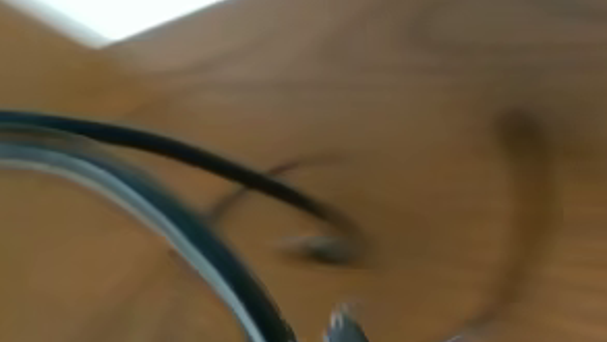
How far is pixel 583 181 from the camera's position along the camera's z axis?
1.183ft

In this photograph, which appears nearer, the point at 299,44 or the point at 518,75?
the point at 518,75

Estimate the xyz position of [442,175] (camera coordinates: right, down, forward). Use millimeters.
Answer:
(89, 2, 432)

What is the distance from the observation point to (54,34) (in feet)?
3.068

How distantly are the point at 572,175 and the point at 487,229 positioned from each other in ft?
0.185

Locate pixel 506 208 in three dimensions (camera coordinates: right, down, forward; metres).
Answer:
(0.116, 0.021, 0.389)

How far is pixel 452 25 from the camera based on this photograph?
0.476m

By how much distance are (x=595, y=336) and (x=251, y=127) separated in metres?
0.363

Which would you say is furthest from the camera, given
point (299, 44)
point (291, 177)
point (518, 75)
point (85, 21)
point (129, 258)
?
point (85, 21)

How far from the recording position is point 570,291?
1.128 feet

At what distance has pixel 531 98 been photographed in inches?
15.94

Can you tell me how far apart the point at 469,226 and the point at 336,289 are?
10.7cm

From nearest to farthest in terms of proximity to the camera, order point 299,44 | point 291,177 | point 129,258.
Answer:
point 291,177 < point 299,44 < point 129,258

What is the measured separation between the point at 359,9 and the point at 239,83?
154mm

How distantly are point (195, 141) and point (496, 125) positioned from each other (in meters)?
0.347

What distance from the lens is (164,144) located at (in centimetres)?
72.6

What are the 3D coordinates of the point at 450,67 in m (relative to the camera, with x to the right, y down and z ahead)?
(0.101, -0.072, 0.462)

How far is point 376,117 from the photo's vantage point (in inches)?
19.64

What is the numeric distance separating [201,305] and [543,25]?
0.346 meters

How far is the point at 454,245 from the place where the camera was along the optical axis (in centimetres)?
40.5

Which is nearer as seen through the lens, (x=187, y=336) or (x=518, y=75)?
(x=518, y=75)

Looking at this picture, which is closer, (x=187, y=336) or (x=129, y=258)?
(x=187, y=336)

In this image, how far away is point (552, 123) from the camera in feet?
1.271
